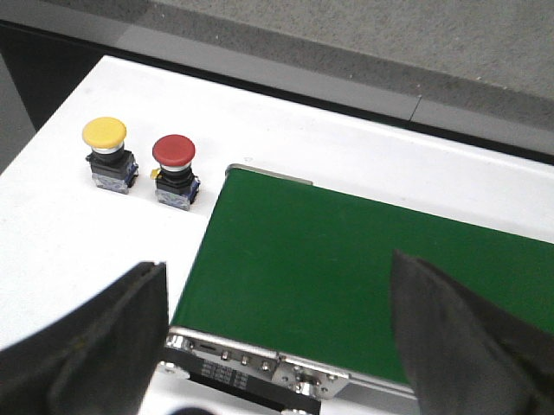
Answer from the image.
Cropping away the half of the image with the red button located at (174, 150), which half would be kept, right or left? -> right
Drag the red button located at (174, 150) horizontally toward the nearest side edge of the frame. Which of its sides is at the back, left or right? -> right
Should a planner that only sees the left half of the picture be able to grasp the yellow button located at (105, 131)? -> yes
